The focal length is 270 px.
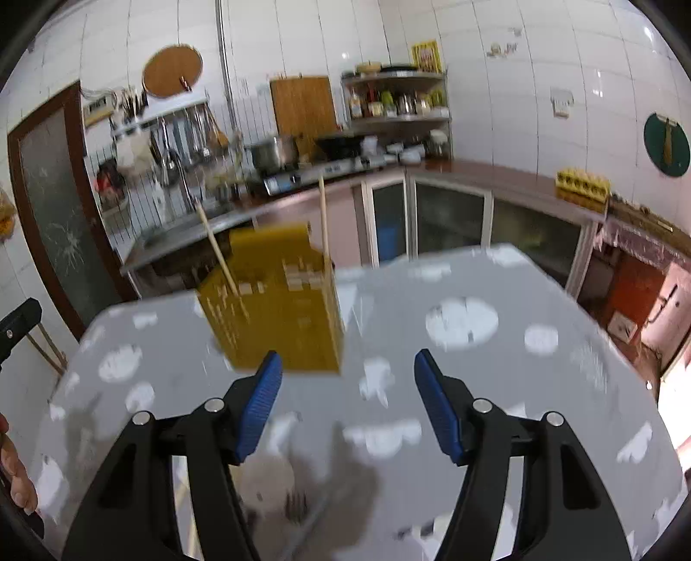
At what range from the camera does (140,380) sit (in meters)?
0.314

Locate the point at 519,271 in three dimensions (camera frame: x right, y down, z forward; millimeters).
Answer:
(333, -23, 434)

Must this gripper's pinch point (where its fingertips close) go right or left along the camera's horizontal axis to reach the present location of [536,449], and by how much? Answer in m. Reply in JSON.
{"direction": "right", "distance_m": 0.059}

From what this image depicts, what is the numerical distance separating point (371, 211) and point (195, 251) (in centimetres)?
91.1

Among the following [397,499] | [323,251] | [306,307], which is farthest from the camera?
[323,251]

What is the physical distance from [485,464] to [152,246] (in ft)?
4.034

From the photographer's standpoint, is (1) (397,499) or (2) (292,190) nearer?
(1) (397,499)

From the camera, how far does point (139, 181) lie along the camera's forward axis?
1.070 m

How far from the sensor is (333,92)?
1.512m

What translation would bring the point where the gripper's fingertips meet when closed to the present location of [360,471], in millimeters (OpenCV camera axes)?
(12, 143, 78)

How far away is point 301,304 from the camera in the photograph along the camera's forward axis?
0.265 metres

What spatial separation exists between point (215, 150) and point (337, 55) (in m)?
1.124

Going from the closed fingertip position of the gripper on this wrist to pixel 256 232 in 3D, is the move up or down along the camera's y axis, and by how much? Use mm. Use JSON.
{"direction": "up", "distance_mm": 100}

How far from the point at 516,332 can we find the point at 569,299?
0.161 meters

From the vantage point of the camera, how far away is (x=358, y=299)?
428mm

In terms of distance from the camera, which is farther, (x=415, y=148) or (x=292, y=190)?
(x=415, y=148)

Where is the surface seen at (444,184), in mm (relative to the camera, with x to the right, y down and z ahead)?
(501, -510, 1237)

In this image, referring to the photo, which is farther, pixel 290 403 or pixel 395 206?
pixel 395 206

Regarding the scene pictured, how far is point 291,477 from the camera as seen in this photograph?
0.675 ft

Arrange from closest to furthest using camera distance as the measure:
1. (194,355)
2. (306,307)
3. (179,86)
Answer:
(306,307) < (194,355) < (179,86)

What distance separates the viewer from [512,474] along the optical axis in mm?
167

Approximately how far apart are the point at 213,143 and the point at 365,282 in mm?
1317

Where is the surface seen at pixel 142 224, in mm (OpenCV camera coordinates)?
(-1180, -342, 1176)

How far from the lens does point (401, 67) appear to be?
1320mm

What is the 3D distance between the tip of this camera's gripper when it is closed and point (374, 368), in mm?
199

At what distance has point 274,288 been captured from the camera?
0.257 m

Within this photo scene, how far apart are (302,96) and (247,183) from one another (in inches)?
27.82
